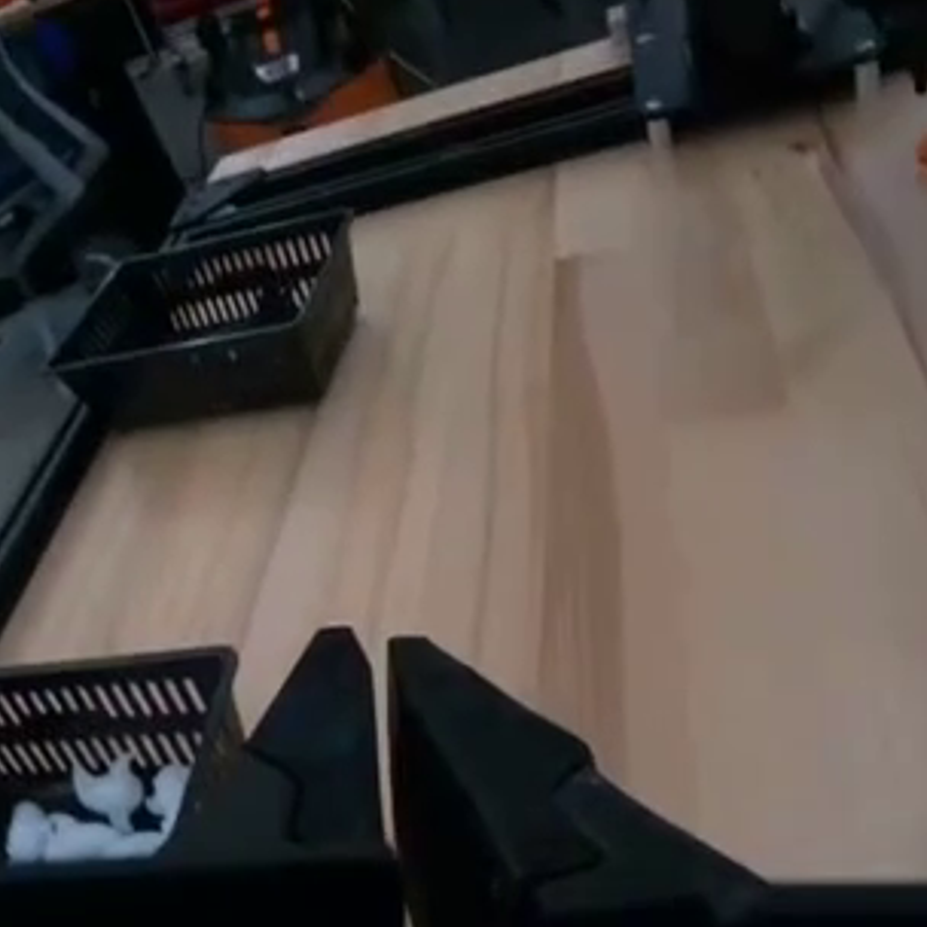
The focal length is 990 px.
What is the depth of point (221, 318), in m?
0.581
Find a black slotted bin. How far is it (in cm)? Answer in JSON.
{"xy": [202, 306], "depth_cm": 58.0}
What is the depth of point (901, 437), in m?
0.340
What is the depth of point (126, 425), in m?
0.537
